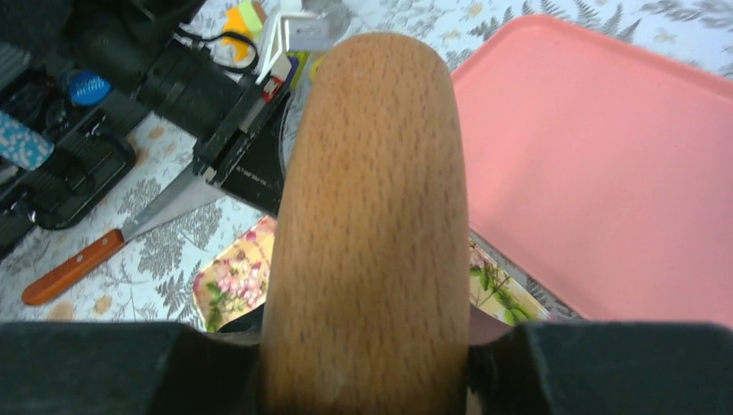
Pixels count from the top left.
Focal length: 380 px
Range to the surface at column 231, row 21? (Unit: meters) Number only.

0.486

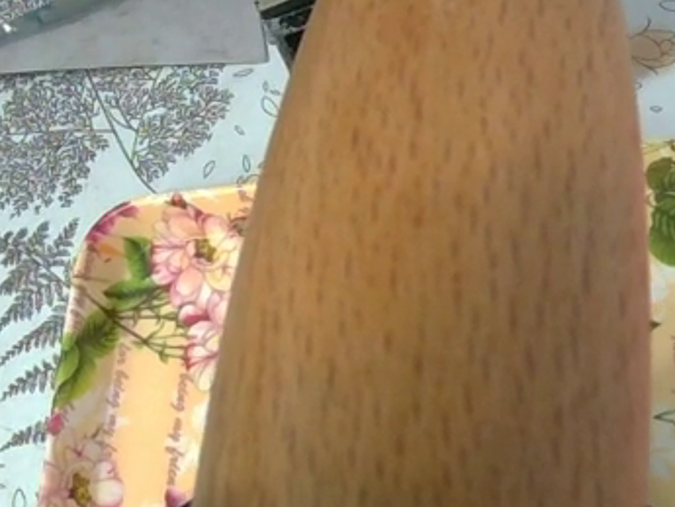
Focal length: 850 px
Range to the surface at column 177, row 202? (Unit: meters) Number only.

0.300

